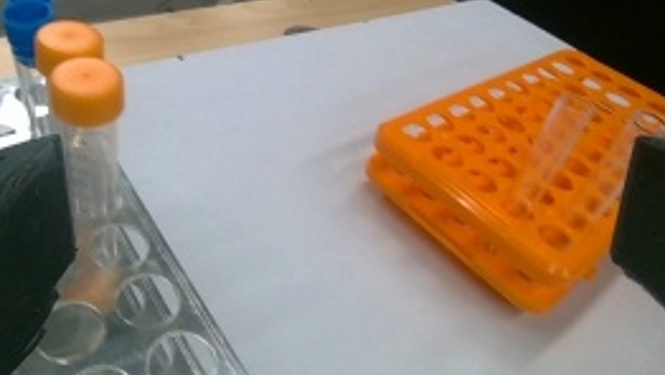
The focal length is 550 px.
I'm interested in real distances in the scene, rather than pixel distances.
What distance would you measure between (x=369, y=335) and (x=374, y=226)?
0.073 meters

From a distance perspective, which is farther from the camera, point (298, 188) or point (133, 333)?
point (298, 188)

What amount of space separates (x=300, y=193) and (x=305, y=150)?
0.134 ft

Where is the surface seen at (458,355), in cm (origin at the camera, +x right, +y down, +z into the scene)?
(5.9, 8.0, 27.4)

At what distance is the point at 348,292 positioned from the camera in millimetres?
285

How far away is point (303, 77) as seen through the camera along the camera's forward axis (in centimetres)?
42.4

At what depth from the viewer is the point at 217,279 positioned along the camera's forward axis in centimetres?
26.9

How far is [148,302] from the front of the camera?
16.8 centimetres

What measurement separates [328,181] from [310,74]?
123 mm

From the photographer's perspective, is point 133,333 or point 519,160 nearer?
point 133,333

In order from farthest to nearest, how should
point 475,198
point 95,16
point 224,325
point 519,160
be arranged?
point 95,16
point 519,160
point 475,198
point 224,325

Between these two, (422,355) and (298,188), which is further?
(298,188)

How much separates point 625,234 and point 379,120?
1.034 feet

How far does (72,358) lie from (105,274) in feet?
0.096

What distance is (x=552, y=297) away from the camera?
288 mm

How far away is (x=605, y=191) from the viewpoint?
0.318 meters

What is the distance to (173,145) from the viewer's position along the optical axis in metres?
0.332

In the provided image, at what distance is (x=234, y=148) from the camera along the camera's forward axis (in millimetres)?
345

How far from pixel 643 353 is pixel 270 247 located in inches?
7.89

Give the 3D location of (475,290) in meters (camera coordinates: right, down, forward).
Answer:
(0.076, 0.054, 0.308)

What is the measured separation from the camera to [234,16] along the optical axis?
51.9 cm

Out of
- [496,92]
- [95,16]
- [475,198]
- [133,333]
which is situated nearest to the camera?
[133,333]

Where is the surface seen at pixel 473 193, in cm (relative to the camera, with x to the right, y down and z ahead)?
(7.1, 0.3, 28.9)
